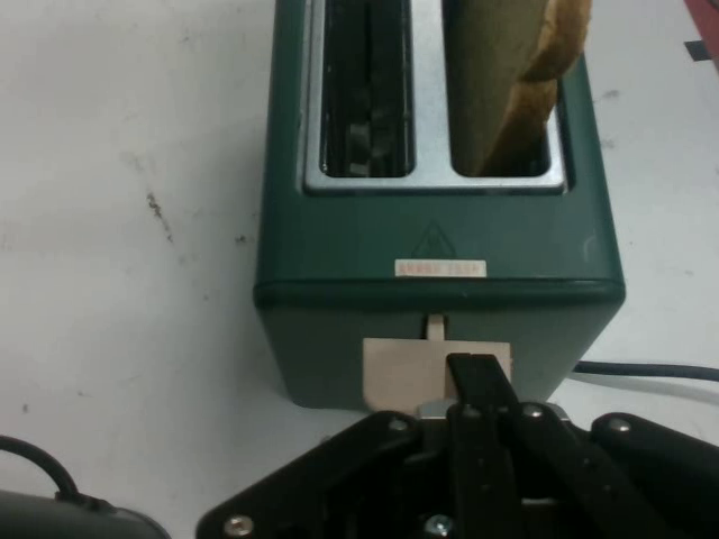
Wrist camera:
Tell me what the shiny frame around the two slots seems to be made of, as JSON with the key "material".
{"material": "metal"}
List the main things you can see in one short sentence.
There is a green toaster with bread in one slot, a beige lever, a black gripper and dark cables on a white surface.
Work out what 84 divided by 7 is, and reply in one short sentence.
84 divided by 7 is 12.
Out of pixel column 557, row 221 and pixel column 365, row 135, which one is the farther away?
pixel column 365, row 135
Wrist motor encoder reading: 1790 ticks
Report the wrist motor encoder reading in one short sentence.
The wrist motor encoder reads 1790 ticks.
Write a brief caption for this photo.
Robot gripper at a green toaster's lever
